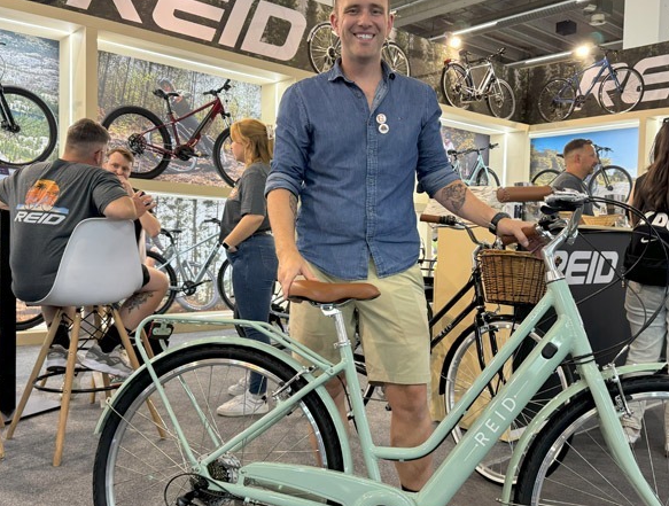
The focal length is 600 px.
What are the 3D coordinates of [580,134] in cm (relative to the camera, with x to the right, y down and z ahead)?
(359, -172, 866)

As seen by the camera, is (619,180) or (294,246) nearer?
(294,246)

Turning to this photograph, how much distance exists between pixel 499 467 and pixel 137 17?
17.1 feet

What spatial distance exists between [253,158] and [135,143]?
10.9 ft

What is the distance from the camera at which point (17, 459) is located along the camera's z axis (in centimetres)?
251

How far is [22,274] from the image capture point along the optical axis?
2.51m

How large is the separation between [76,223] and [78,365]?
882 millimetres

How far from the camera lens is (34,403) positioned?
129 inches

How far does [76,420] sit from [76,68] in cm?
341

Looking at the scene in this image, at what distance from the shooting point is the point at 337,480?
1.41 metres

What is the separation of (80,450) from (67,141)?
1.36 m

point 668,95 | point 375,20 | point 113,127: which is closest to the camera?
point 375,20

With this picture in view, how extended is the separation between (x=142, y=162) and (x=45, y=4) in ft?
5.42

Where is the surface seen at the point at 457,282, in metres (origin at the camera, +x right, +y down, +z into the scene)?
(0.63, 0.15, 3.04)

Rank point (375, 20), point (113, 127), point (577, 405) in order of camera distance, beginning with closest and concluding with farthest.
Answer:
point (577, 405) < point (375, 20) < point (113, 127)

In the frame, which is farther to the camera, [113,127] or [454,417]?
[113,127]

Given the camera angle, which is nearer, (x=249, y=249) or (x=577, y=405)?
(x=577, y=405)

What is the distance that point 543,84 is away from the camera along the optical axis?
923 cm

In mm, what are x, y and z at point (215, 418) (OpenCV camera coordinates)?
(-320, 446, 1633)

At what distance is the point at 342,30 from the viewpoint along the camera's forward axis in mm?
1652

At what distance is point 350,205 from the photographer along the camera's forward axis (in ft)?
5.32

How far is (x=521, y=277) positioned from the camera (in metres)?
2.25

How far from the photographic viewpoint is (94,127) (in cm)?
279
